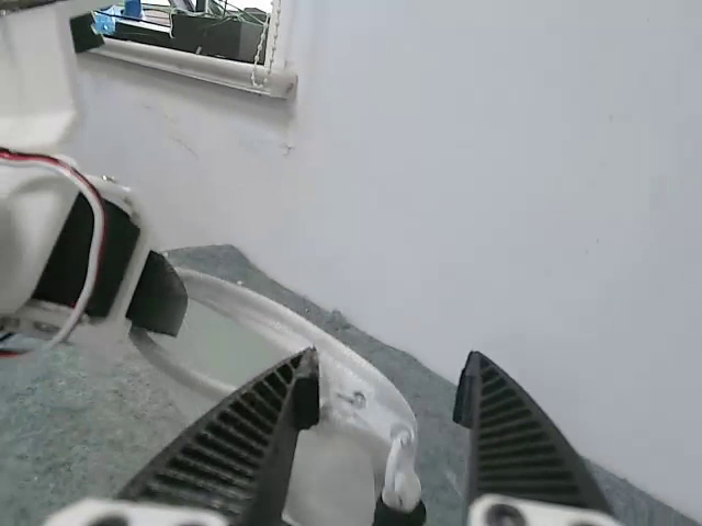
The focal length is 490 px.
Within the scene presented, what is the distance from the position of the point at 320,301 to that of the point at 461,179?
0.278 m

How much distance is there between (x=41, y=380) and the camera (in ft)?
1.466

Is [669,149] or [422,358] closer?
[669,149]

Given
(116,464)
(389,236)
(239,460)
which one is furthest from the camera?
(389,236)

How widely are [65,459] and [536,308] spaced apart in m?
0.422

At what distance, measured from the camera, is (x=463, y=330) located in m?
0.554

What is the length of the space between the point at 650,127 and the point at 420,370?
0.352m

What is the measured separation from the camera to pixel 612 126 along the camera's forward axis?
0.400 m

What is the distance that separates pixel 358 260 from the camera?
61.5 centimetres

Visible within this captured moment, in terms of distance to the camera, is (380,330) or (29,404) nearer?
(29,404)

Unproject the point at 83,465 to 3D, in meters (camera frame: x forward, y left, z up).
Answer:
(0.368, 0.205, -0.150)

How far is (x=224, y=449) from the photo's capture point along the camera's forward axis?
0.296ft

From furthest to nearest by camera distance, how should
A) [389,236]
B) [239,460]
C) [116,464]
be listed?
1. [389,236]
2. [116,464]
3. [239,460]

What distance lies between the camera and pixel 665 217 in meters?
0.397

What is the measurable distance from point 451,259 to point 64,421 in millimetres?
386

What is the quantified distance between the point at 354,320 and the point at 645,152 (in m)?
0.394

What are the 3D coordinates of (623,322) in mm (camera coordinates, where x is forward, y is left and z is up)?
(438, -233, -52)

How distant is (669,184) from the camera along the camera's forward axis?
38.9cm

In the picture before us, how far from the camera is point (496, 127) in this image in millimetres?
459

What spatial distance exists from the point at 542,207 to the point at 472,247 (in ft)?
0.273

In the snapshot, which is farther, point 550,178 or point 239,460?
point 550,178

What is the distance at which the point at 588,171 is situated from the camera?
421 mm

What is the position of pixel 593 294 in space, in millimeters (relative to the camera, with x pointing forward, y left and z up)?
(446, -210, -27)
